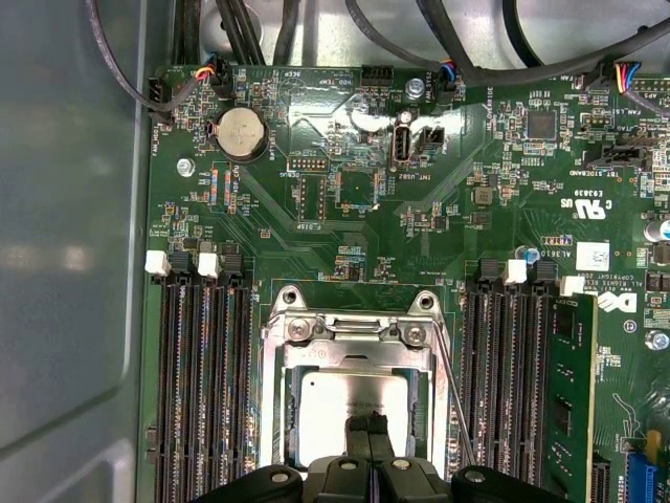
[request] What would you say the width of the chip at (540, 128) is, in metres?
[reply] 0.011 metres
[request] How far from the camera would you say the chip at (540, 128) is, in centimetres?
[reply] 16.7 centimetres
